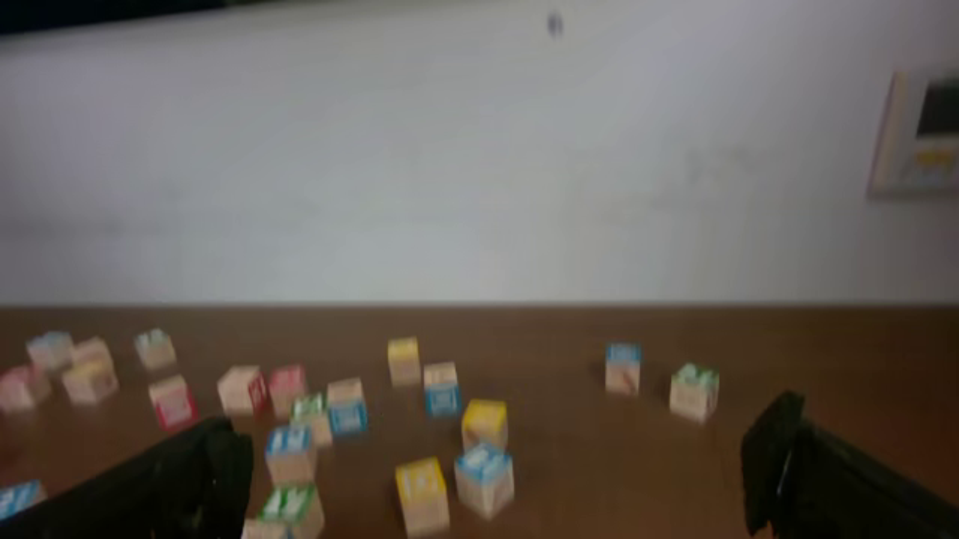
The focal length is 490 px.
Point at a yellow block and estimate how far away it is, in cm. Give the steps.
Position in the image: (421, 484)
Opposite edges: (397, 486), (440, 475)
Apparent size = sqrt((440 - 397)^2 + (486 - 475)^2) = 44 px
Actual size ≈ 3.0 cm
Depth = focal length * actual size / apparent size = 490 * 3.0 / 44 = 33.4 cm
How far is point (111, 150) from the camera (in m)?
0.68
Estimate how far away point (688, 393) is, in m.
0.41
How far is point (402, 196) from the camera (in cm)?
64.0
